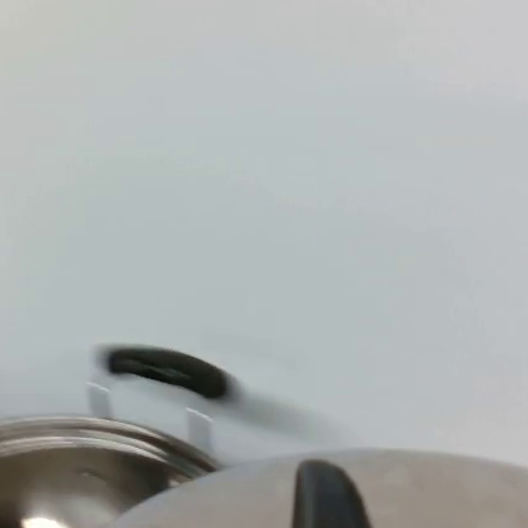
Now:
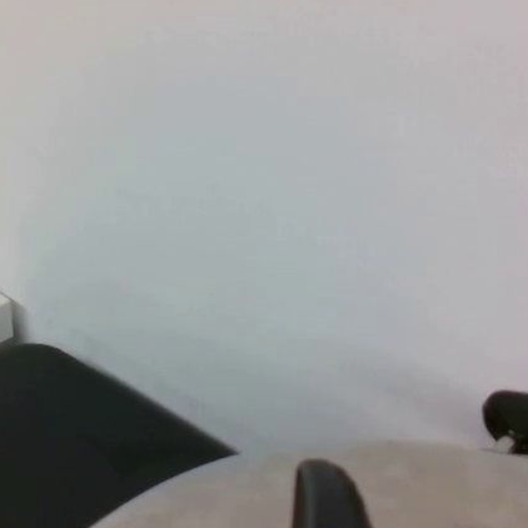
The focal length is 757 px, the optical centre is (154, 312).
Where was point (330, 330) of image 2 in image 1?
[70, 348]
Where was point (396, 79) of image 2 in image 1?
[57, 188]
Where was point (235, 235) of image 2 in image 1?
[0, 295]
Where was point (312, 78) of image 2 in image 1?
[15, 191]
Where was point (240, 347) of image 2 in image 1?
[23, 372]
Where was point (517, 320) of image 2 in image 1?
[159, 320]
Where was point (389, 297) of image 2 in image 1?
[94, 319]
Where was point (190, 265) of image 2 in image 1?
out of view
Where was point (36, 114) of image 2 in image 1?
out of view
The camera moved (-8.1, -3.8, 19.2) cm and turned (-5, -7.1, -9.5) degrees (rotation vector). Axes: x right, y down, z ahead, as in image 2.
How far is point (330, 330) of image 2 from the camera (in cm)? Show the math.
In image 1: (70, 348)
Lens distortion: small
Without the rotation = (70, 348) rotated by (5, 7.1, 9.5) degrees = (164, 276)
Disparity in x = 164 - 330 = -166 px
Pixels from centre = 164 - 154 = 10 px
Depth = (focal length * move right - pixels from centre * move ahead) / disparity = (757 * (-8.1) - 10 * 19.2) / (-166) = (-6131.7 - 192) / (-166) = -6323.7 / (-166) = 38.1 cm
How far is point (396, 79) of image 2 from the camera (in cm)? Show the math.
In image 1: (57, 188)
Lens distortion: small
Without the rotation = (57, 188) rotated by (5, 7.1, 9.5) degrees = (178, 113)
Disparity in x = 178 - 396 = -218 px
Pixels from centre = 178 - 154 = 24 px
Depth = (focal length * move right - pixels from centre * move ahead) / disparity = (757 * (-8.1) - 24 * 19.2) / (-218) = (-6131.7 - 460.8) / (-218) = -6592.5 / (-218) = 30.2 cm
